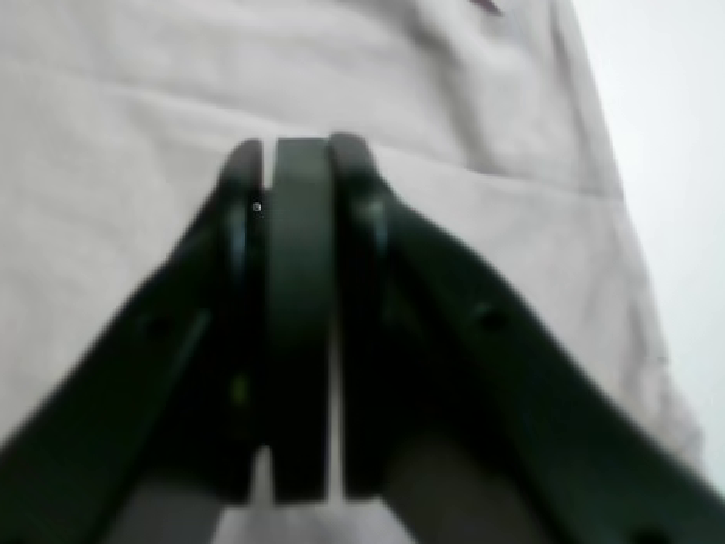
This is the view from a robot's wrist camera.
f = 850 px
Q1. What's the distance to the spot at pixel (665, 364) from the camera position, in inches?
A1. It's about 11in away.

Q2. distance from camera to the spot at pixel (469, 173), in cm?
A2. It's 27cm away.

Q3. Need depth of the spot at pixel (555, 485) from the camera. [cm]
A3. Depth: 6cm.

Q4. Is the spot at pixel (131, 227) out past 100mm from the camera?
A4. yes

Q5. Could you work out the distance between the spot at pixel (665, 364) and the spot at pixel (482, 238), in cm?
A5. Around 7cm.

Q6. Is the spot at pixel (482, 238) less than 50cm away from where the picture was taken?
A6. yes

